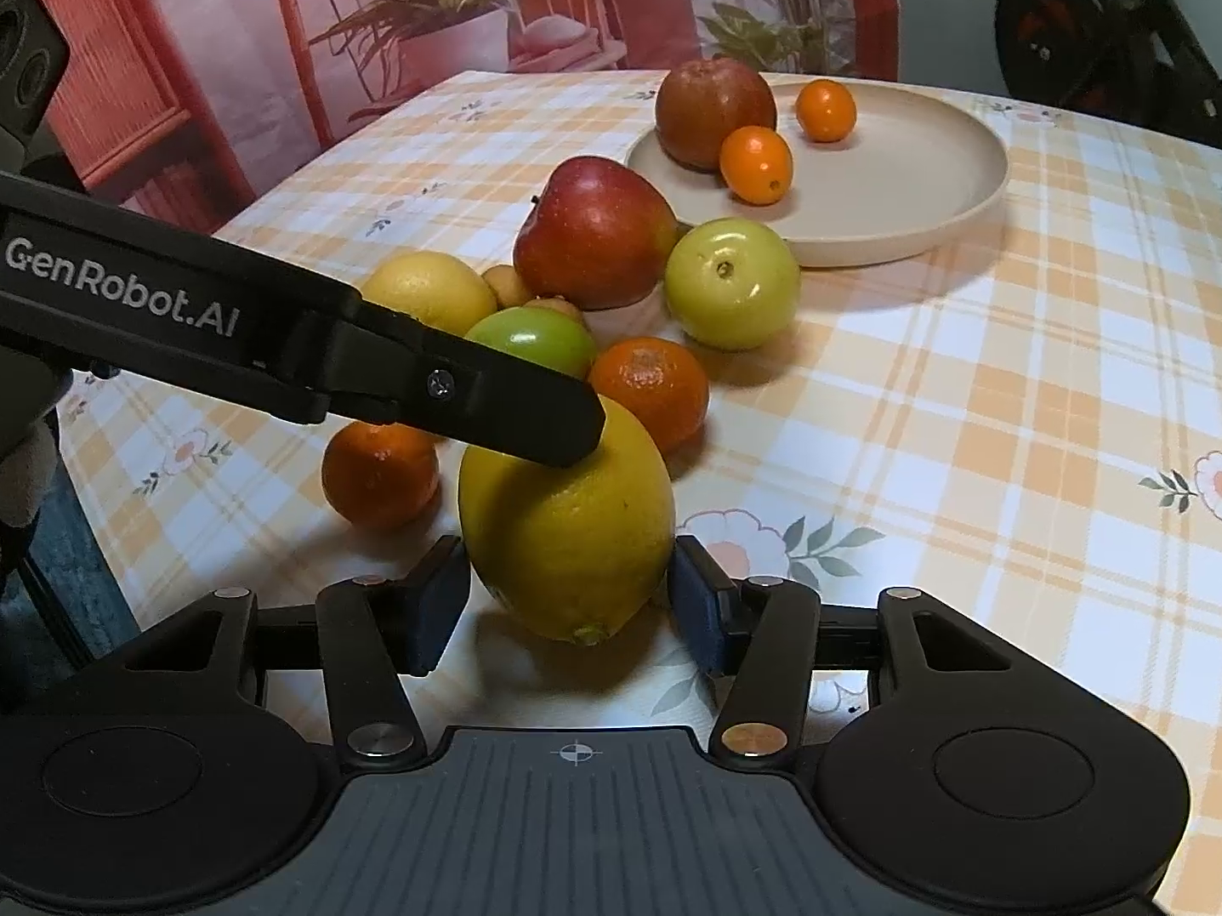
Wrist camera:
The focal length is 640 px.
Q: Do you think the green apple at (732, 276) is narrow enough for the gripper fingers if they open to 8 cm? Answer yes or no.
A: yes
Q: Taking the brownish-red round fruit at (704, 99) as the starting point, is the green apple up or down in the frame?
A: down
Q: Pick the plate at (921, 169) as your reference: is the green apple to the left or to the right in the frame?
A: left
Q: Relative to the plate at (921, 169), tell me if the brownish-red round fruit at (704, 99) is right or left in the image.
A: left
